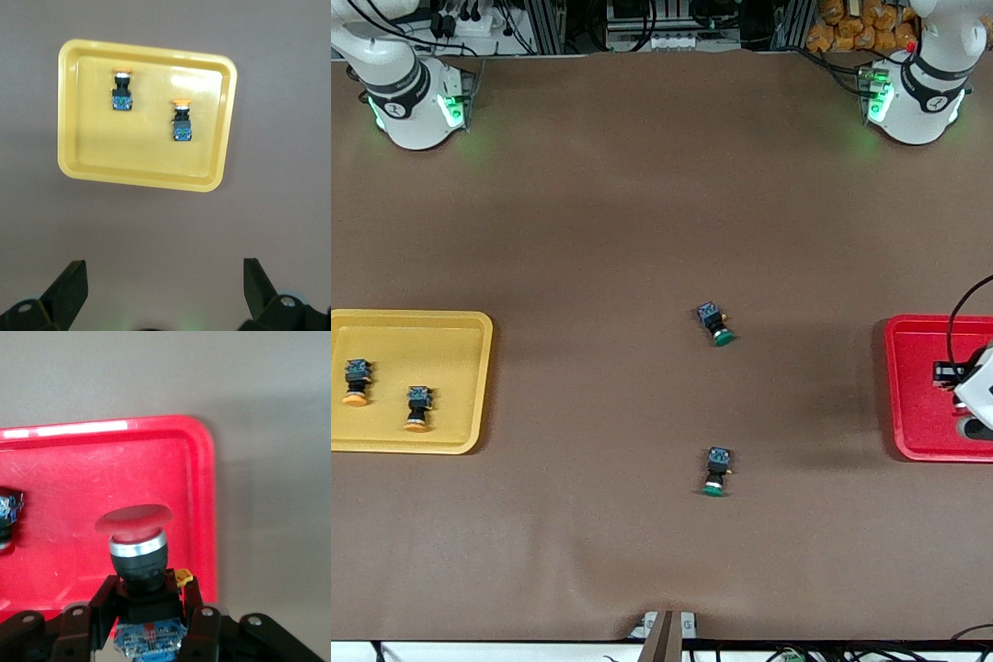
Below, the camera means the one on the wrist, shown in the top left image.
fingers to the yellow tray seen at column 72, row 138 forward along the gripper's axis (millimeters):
389
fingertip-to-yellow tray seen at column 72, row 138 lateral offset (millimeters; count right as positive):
-211
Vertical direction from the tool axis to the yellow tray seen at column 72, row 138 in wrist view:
up
